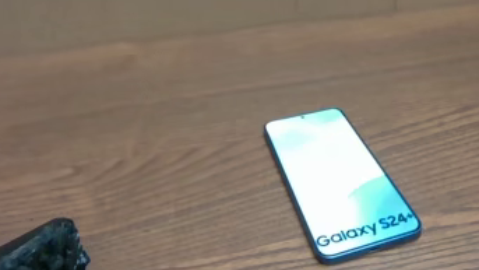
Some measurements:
Q1. Is the phone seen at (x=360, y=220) on the left or right of the gripper as seen in the photo?
[A] right
[B] left
A1. [A] right

Q2. Find the distance between the phone and the camera.
[A] 31.0 centimeters
[B] 52.9 centimeters
A2. [A] 31.0 centimeters

